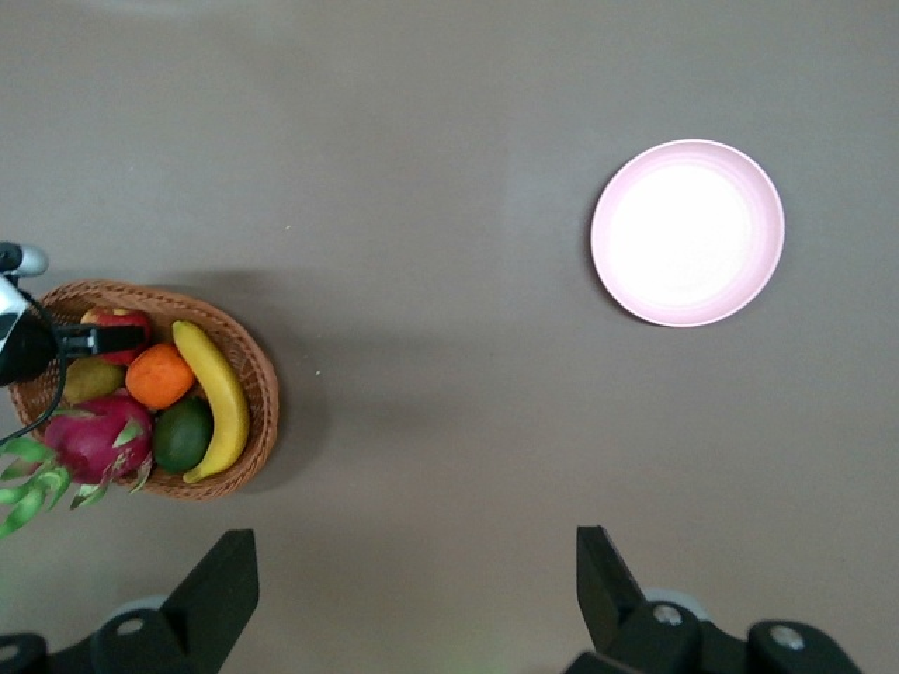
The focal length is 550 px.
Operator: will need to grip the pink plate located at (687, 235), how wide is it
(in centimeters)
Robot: 20.1
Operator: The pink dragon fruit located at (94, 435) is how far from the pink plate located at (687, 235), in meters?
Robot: 0.693
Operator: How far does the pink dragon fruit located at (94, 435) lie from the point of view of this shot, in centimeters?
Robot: 60.4
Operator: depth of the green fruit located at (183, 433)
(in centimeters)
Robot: 63.0
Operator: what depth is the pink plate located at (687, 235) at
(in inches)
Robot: 23.2
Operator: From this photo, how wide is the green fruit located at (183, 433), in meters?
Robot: 0.065
